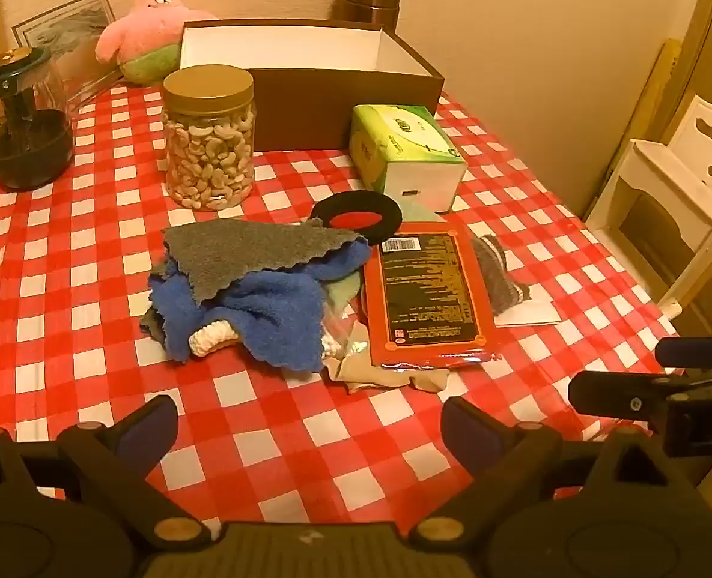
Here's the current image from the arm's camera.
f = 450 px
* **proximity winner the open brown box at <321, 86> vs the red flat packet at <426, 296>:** The red flat packet
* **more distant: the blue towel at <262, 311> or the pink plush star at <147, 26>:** The pink plush star
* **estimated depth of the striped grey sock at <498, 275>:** 423 mm
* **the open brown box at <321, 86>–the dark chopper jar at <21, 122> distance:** 362 mm
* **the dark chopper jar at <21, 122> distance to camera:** 375 mm
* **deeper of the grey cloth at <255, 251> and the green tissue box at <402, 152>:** The green tissue box
